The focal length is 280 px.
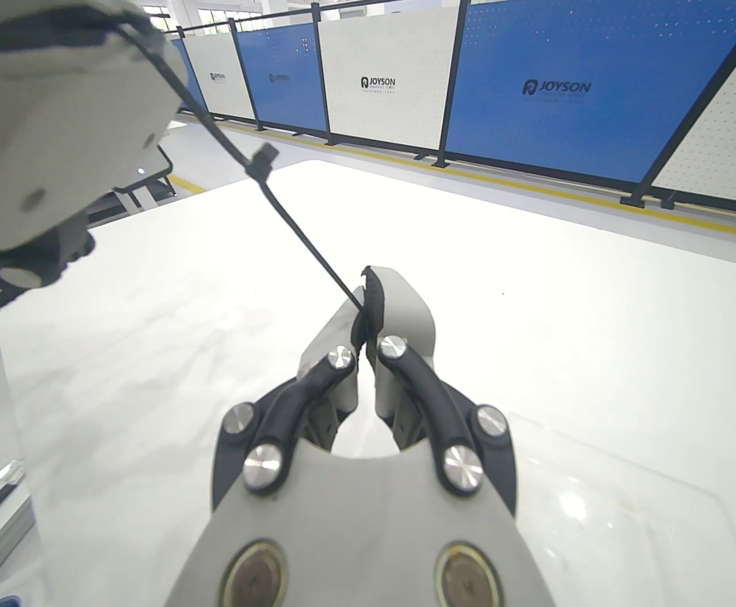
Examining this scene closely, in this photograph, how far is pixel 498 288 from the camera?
294 millimetres

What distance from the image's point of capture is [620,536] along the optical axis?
144mm

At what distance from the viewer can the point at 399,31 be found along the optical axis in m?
1.927

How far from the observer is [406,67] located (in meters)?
2.032

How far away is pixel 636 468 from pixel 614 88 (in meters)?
2.202

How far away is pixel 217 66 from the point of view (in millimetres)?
2962

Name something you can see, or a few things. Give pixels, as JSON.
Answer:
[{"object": "black zip tie", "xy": [299, 229]}]

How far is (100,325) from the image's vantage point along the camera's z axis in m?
0.259

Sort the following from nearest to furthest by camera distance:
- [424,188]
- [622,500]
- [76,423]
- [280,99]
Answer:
[622,500], [76,423], [424,188], [280,99]

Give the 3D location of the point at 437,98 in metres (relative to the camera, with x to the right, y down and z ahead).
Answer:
(0.511, -1.502, 2.034)

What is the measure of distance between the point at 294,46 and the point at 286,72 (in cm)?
25.0

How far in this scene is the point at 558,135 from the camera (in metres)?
1.763

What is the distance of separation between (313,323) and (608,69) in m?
2.239

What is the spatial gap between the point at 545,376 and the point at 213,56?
14.126 ft

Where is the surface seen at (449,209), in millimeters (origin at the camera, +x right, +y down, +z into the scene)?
(128, -132, 428)

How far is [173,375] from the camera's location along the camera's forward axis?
0.719ft

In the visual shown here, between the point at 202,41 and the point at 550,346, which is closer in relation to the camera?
the point at 550,346

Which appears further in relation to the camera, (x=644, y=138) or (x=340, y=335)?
(x=644, y=138)
